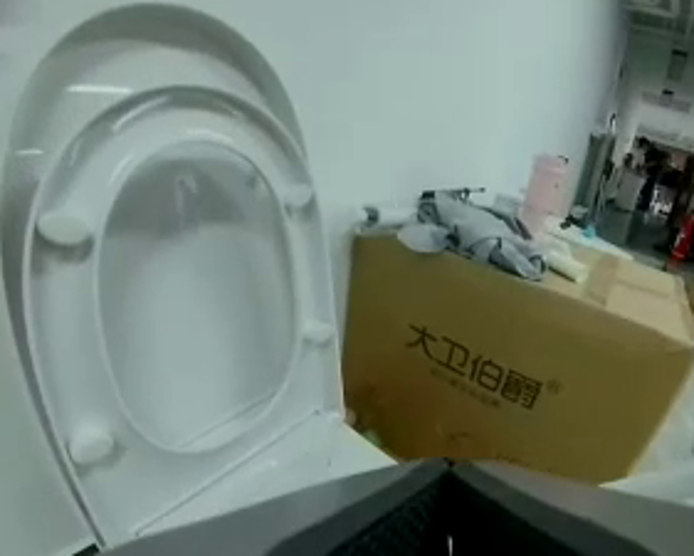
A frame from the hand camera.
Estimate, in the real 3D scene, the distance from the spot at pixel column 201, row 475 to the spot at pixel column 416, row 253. about 0.608m
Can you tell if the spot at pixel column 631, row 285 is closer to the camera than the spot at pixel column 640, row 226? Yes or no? yes
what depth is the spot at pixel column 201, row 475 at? about 0.430m
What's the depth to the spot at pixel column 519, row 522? about 0.064m
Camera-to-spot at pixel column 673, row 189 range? about 3.393m
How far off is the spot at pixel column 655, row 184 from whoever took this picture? about 3.529m
